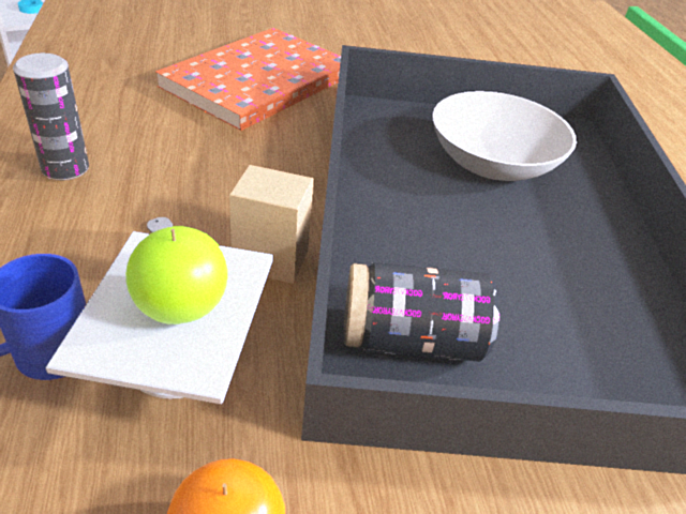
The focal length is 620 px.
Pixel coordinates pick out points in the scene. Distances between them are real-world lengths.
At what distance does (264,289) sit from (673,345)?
16.00 inches

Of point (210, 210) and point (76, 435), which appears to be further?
point (210, 210)

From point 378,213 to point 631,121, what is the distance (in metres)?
0.37

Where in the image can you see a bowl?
[502, 135]

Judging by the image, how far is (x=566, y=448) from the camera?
48.8 cm

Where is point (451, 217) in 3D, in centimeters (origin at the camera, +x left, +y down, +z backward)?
(-12.8, -4.6, -73.1)

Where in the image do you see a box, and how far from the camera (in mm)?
(272, 218), 579 mm

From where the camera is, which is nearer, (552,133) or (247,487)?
(247,487)

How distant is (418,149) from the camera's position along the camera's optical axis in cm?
83.8

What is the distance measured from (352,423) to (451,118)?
1.669 ft

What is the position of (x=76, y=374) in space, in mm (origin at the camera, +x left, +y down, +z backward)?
(192, 84, -447)

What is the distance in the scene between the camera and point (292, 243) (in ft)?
1.95

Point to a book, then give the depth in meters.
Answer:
(252, 77), 0.905 meters

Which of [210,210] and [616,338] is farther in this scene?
[210,210]

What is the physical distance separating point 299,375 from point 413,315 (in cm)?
11.5

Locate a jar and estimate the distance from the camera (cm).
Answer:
[421,312], 51.7 cm

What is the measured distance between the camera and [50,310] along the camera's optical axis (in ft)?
1.55

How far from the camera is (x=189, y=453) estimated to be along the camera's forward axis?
47.9 centimetres

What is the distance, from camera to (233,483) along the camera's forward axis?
39.1 centimetres

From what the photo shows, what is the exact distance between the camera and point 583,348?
0.59 metres

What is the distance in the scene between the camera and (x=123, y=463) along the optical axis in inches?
18.45
